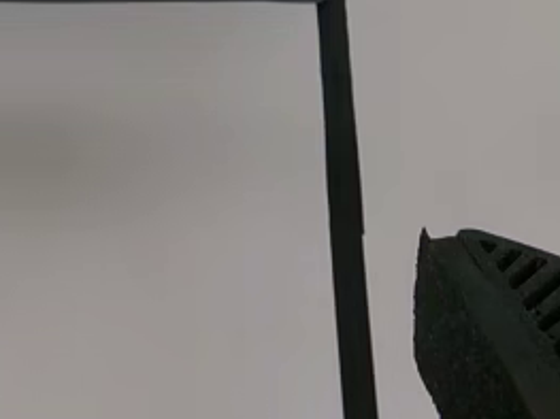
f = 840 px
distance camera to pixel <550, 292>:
4.0in
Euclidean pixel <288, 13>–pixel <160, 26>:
3.2in
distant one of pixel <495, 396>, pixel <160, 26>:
pixel <160, 26>
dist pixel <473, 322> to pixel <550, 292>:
0.5in
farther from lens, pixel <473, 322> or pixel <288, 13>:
pixel <288, 13>
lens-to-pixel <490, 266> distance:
4.1in
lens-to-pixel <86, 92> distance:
19.4in
